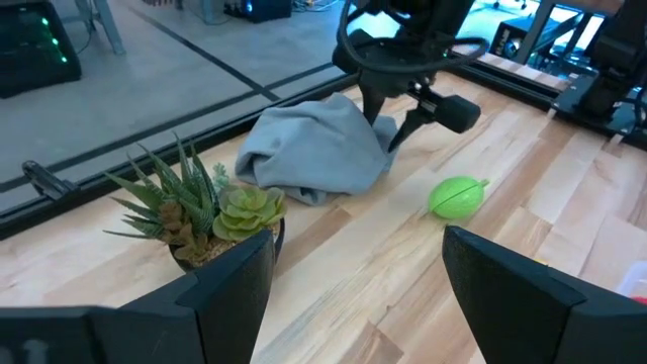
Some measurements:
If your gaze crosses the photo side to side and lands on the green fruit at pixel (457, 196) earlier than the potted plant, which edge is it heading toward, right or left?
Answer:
Left.
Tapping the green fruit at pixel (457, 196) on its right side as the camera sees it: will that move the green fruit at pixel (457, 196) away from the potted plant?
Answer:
No.
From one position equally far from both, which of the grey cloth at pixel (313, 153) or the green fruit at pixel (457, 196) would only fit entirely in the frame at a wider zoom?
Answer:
The grey cloth.
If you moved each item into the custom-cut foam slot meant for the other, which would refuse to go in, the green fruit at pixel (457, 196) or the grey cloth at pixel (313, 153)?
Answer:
The grey cloth.
